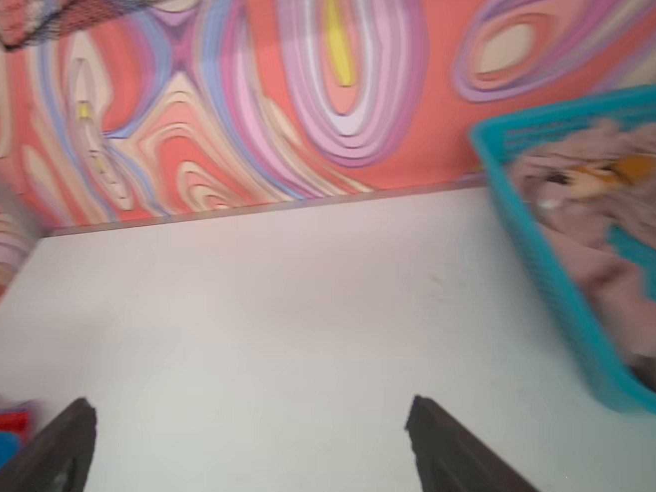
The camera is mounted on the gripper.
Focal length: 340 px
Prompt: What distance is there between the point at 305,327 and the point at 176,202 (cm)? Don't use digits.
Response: thirty-eight centimetres

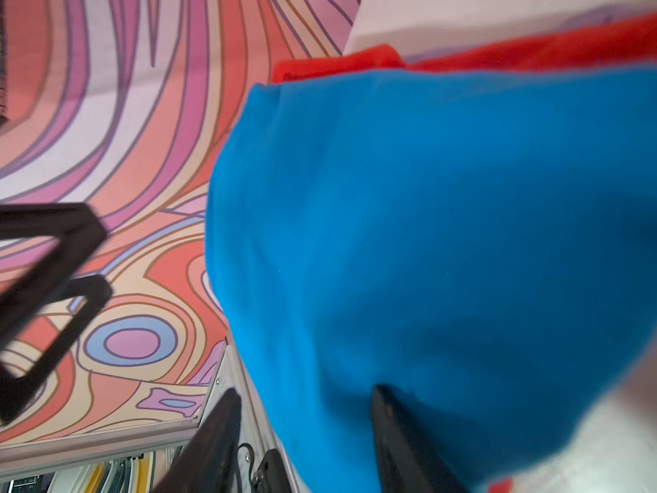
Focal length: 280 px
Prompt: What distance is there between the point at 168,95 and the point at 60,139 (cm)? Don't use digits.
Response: twelve centimetres

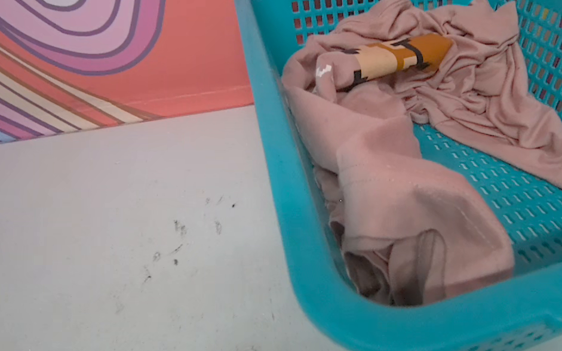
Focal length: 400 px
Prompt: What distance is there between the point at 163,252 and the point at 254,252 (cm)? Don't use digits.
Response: six centimetres

